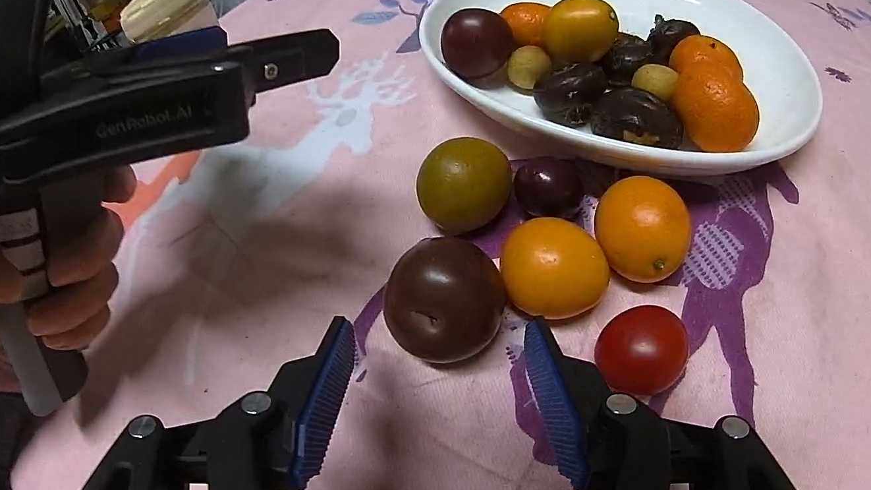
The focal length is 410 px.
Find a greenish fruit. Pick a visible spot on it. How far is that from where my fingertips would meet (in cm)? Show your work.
Where the fingertips would meet: pixel (444, 334), depth ≈ 12.9 cm
Greenish fruit: pixel (463, 183), depth ≈ 15.2 cm
Ahead = object depth - fingertip depth = 15.2 - 12.9 = 2.3 cm
Right of the fingertips ≈ 0.7 cm
Down from the fingertips ≈ -5.1 cm
Total distance = sqrt(ahead^2 + right^2 + down^2) = sqrt(2.3^2 + 0.7^2 + (-5.1)^2) = 5.6 cm
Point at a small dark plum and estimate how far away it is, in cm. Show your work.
Location: (547, 186)
Edge pixels: (513, 186), (584, 188)
Span in pixels = sqrt((584 - 513)^2 + (188 - 186)^2) = 71 px
Physical span ≈ 2.8 cm
Distance from the camera = focal length * physical span / span in pixels = 410 * 2.8 / 71 = 16.2 cm
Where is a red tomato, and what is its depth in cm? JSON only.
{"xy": [641, 348], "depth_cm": 10.7}
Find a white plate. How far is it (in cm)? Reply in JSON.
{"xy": [735, 5], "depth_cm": 21.6}
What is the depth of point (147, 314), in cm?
17.5
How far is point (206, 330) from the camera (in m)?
0.163
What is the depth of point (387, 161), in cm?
20.8
